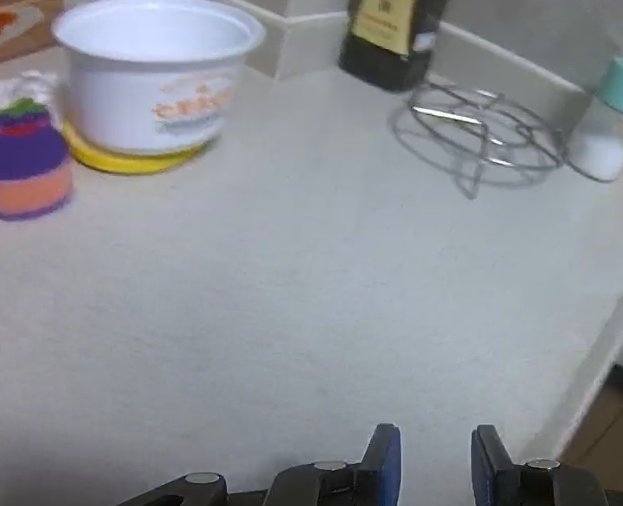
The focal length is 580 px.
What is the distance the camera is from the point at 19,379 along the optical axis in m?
0.247

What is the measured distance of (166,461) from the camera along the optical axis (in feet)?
0.753

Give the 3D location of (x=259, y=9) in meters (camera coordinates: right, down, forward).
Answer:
(-0.061, -0.248, 0.564)

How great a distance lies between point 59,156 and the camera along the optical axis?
347mm

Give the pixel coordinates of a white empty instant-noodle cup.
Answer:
(161, 73)

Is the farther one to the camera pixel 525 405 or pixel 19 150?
pixel 19 150

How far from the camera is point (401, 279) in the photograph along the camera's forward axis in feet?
1.144

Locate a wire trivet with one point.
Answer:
(477, 135)

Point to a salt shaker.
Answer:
(610, 119)

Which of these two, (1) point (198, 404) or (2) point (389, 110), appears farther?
(2) point (389, 110)

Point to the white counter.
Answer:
[274,268]

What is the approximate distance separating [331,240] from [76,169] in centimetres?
18.8

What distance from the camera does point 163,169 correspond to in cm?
40.2

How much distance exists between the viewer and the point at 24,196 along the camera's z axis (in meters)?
0.331

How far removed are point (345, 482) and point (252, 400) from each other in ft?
0.553

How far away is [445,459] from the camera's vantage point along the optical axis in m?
0.250

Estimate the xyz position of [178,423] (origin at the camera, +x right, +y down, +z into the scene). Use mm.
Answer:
(-60, 73, 246)

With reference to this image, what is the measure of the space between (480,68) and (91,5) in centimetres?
42.4

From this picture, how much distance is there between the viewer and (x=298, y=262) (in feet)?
1.132

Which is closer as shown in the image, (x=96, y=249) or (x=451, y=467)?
(x=451, y=467)

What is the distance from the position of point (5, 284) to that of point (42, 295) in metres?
0.026
